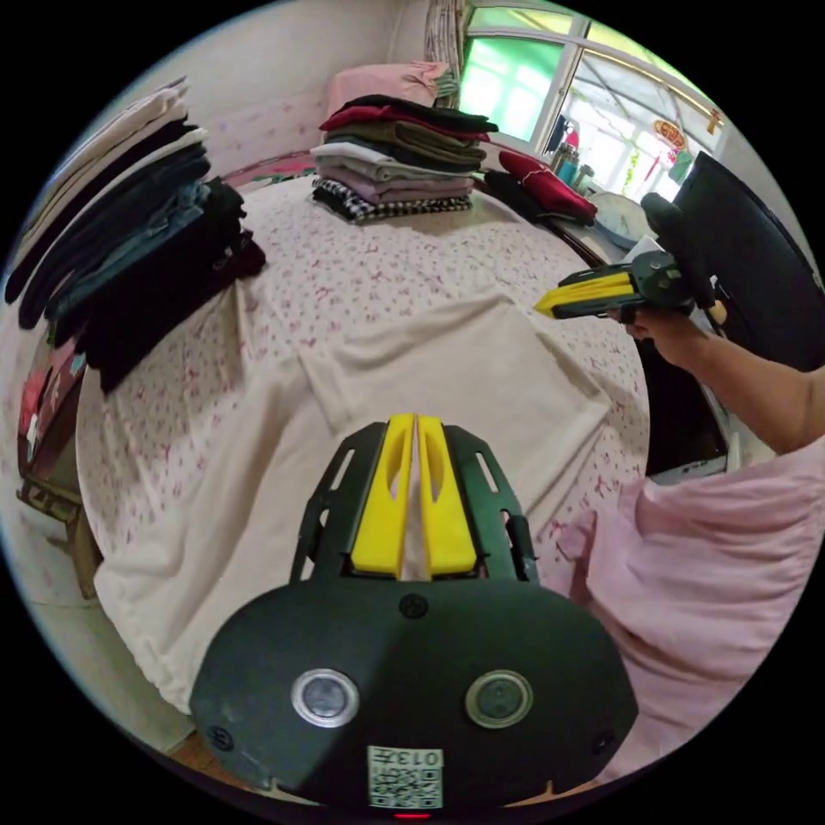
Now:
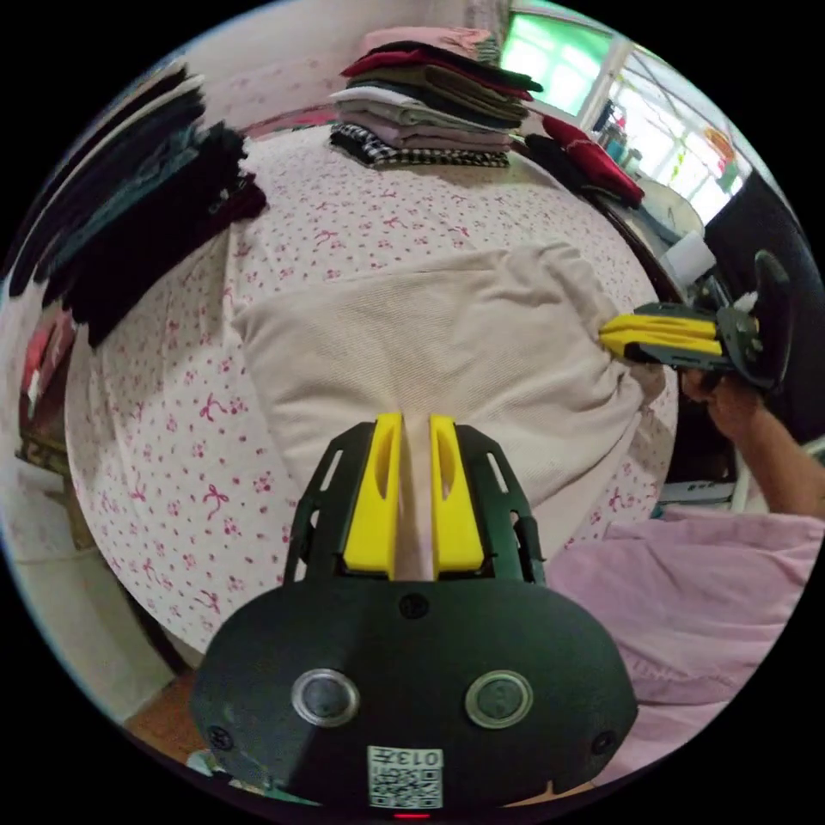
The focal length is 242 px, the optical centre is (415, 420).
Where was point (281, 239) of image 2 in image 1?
[285, 295]
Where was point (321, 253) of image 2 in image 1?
[323, 308]
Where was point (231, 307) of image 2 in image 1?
[250, 358]
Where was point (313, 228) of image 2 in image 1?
[312, 285]
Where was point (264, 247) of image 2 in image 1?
[270, 302]
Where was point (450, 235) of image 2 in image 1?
[427, 284]
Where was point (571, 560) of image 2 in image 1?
[569, 542]
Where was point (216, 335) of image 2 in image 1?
[239, 383]
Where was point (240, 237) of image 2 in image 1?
[246, 293]
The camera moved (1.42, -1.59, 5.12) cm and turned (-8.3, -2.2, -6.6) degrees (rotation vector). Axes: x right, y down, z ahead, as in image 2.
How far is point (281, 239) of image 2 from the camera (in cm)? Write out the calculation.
Same point in image 1: (285, 295)
Lens distortion: too large to triangulate
Estimated depth ≈ 24.7 cm
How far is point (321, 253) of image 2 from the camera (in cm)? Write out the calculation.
Same point in image 1: (323, 308)
Lens distortion: too large to triangulate
Estimated depth ≈ 24.6 cm
